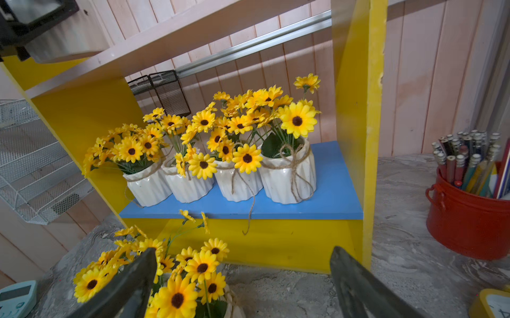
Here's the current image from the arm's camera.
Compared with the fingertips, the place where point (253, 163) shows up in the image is higher.
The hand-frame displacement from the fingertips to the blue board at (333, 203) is 0.13m to the right, 0.09m down and 0.15m forward.
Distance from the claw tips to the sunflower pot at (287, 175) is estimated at 0.18m.
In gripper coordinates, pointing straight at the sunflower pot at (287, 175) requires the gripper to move down.
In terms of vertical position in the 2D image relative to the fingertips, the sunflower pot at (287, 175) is further up.
